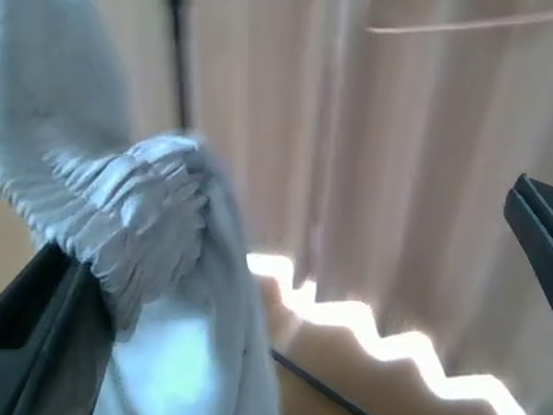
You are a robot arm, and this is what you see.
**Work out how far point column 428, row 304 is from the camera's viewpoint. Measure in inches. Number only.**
41.5

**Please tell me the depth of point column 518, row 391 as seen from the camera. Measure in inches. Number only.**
40.2

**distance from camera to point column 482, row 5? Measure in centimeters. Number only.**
69.6

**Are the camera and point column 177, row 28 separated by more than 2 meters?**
No

